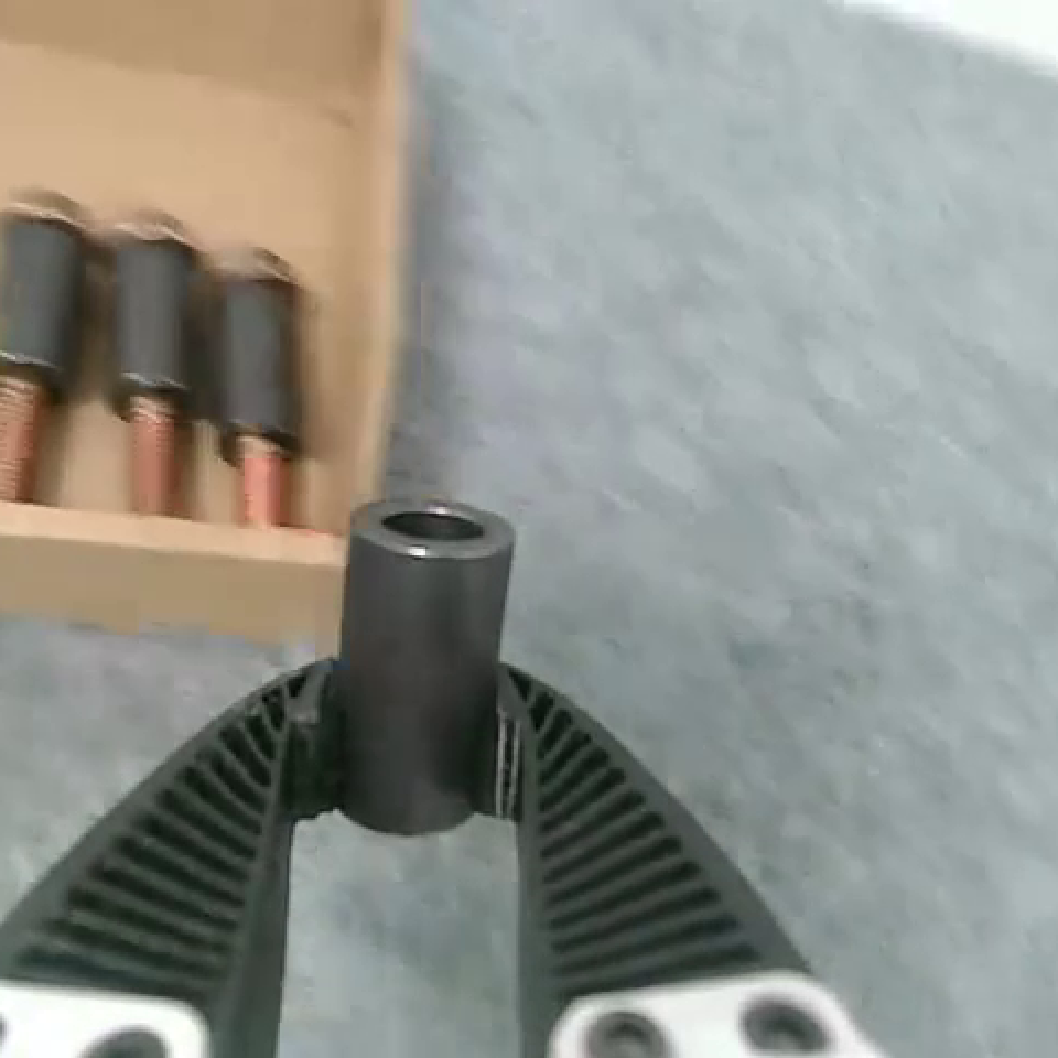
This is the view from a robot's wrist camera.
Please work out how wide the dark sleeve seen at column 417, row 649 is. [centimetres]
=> 2 cm
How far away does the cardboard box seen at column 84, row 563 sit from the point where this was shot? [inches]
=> 7 in
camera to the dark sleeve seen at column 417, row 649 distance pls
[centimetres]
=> 11 cm
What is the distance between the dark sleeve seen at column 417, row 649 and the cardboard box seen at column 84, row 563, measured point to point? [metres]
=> 0.08 m
